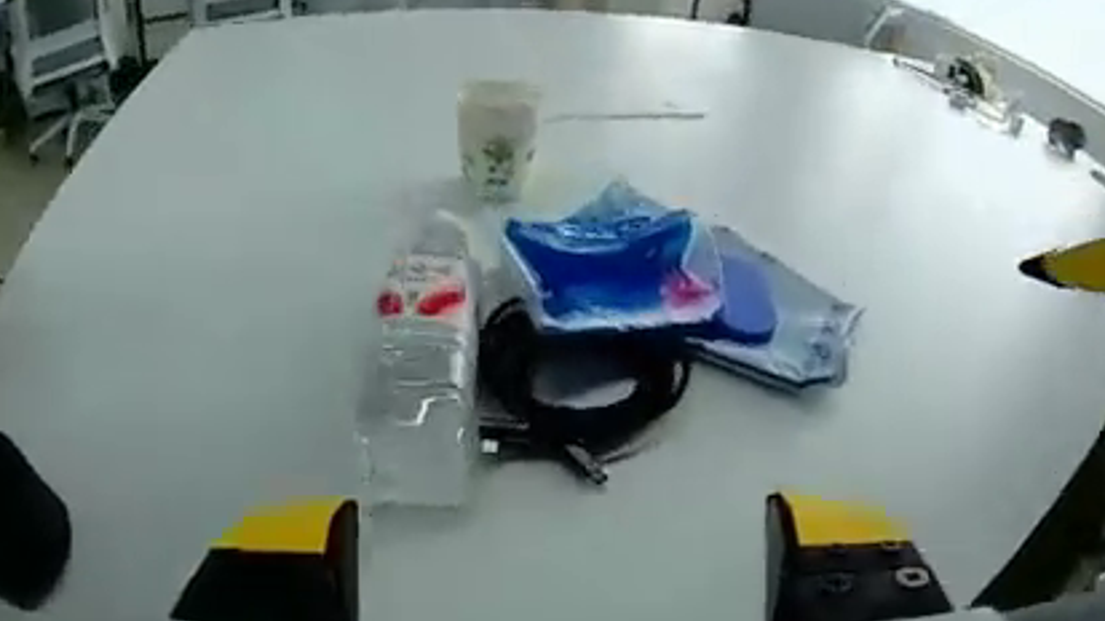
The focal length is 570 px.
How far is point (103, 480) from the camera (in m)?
0.19
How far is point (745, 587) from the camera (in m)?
0.21
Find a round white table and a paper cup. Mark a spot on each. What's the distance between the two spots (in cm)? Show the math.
Round white table: at (223, 180), depth ≈ 42.8 cm
Paper cup: at (493, 140), depth ≈ 41.2 cm
Offset in the image plane ≈ 24.6 cm
Depth offset = 42.8 − 41.2 = 1.6 cm
Total distance = √(offset in the image plane² + depth offset²) = √(24.6² + 1.6²) = 24.7 cm
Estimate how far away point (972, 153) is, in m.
0.80
